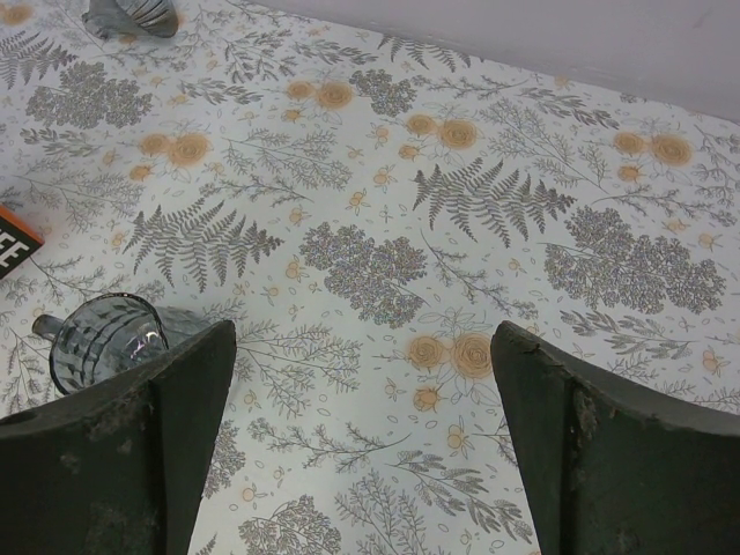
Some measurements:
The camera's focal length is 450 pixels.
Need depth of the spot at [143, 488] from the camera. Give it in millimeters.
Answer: 89 mm
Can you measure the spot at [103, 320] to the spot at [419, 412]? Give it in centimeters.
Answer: 24.8 cm
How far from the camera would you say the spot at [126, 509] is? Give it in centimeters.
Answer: 8.2 cm
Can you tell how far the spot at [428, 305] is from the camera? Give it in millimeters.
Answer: 401 mm
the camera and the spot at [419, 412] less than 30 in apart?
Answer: yes
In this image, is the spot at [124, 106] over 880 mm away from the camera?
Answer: no
